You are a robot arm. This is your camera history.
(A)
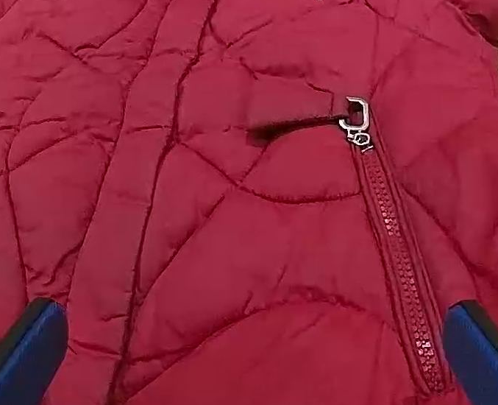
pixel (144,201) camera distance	257 mm
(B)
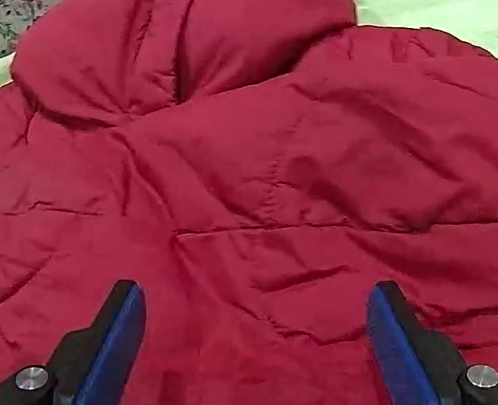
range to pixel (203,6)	278 mm
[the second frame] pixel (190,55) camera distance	276 mm
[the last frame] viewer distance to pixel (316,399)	134 mm
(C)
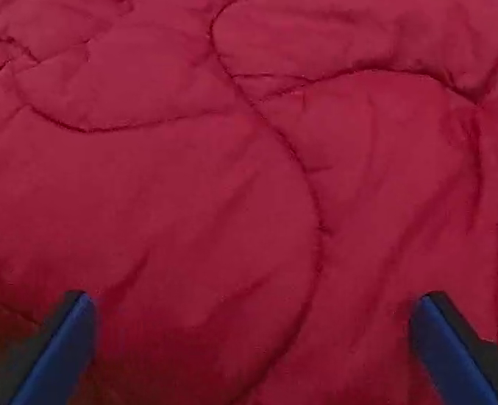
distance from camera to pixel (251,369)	131 mm
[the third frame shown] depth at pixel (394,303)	134 mm
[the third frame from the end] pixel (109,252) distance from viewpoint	245 mm
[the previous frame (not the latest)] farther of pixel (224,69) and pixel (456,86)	pixel (224,69)
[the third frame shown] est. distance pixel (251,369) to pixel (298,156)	77 mm
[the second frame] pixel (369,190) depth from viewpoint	159 mm
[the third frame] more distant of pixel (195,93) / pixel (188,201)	pixel (195,93)
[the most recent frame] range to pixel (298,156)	163 mm
